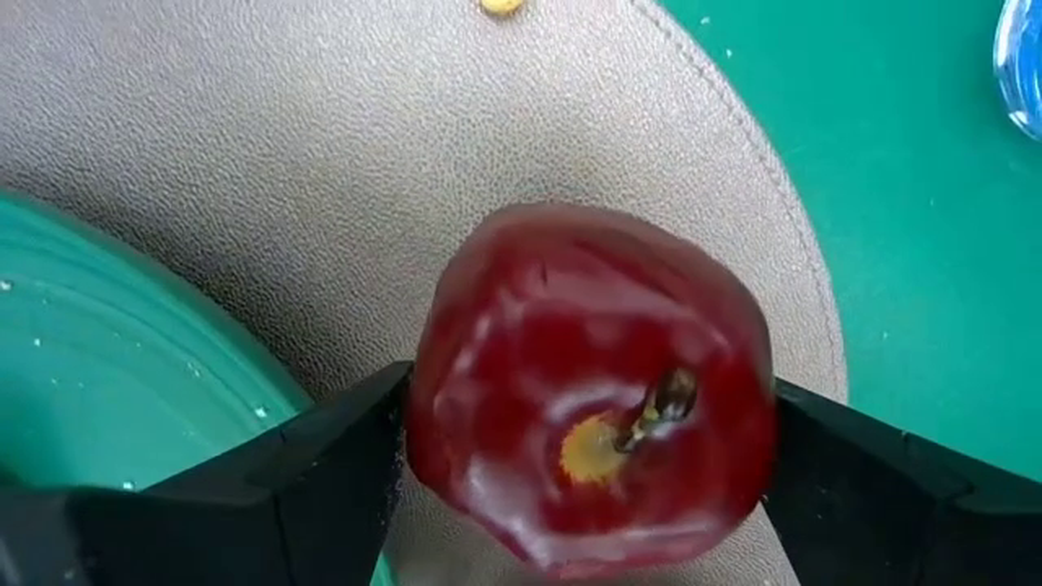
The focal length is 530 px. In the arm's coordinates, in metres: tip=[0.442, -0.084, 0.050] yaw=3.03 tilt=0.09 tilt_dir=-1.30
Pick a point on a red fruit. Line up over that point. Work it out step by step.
Red fruit: at (591, 412)
Going straight down, the gripper lands at: (579, 385)
Gap right in the picture ≈ 0.000 m
Gap up in the picture ≈ 0.011 m, ignoring height (the point only appears below the landing spot because of the viewpoint)
Picture right, in the arm's axes = (cos(yaw), sin(yaw)) = (cos(3.03), sin(3.03)) = (-0.994, 0.111)
Picture up, in the arm's axes = (-sin(yaw), cos(yaw)) = (-0.111, -0.994)
Move = gap right × picture right + gap up × picture up = 0.000 × (-0.994, 0.111) + 0.011 × (-0.111, -0.994) = (-0.001, -0.011) m
Target = tip + move = (0.442, -0.084) + (-0.001, -0.011) = (0.441, -0.095) m
Distance to move = √((-0.001)² + (-0.011)²) = 0.011 m
Lined up before moving (within 0.02 m)? 0.011 < 0.02, so yes
